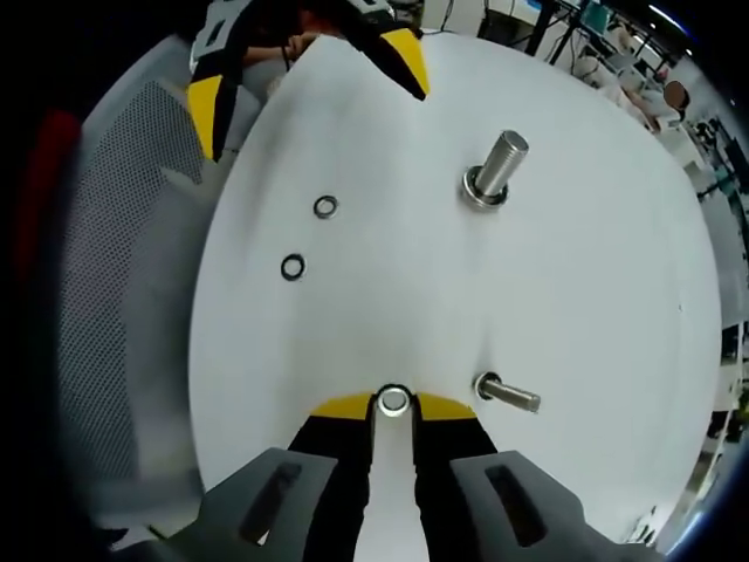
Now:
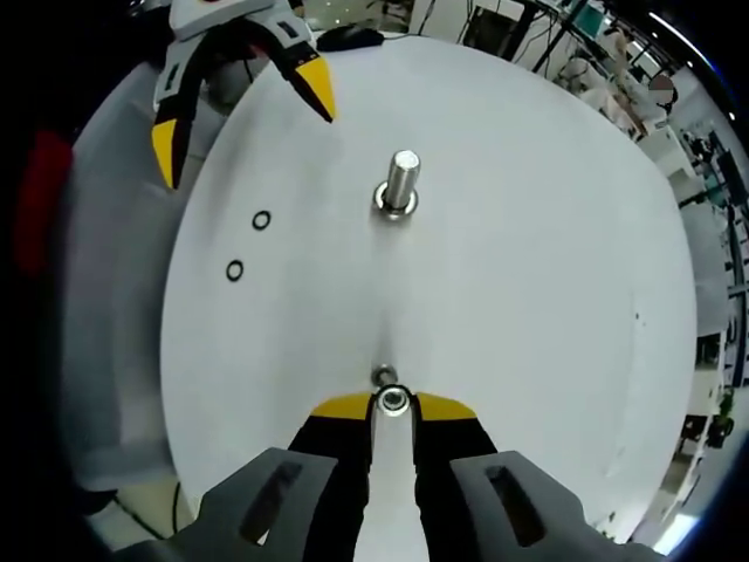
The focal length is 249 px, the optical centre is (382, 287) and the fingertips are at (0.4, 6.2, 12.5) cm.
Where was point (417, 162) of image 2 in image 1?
[525, 143]
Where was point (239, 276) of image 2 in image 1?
[299, 273]
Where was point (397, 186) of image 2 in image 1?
[494, 171]
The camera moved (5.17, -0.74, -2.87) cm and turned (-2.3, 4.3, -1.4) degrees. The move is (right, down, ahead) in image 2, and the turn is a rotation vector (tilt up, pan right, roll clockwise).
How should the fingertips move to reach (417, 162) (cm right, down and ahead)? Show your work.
Same point in image 1: (525, 143)
Lens distortion: too large to triangulate
Depth ≈ 14.1 cm
Right of the camera ≈ 2.2 cm
Down from the camera ≈ -7.8 cm
Offset = (right, down, depth) - fingertips = (2.2, -7.8, 14.1) - (0.4, 6.2, 12.5) = (1.8, -14.0, 1.6) cm
Is that point where the fingertips would close? no
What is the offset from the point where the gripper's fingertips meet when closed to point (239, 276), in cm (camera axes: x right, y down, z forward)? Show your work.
Same point in image 1: (299, 273)
Lens distortion: too large to triangulate
Depth ≈ 18.6 cm
Right of the camera ≈ -12.1 cm
Down from the camera ≈ -0.9 cm
Offset = (right, down, depth) - fingertips = (-12.1, -0.9, 18.6) - (0.4, 6.2, 12.5) = (-12.5, -7.1, 6.1) cm
Is that point where the fingertips would close? no
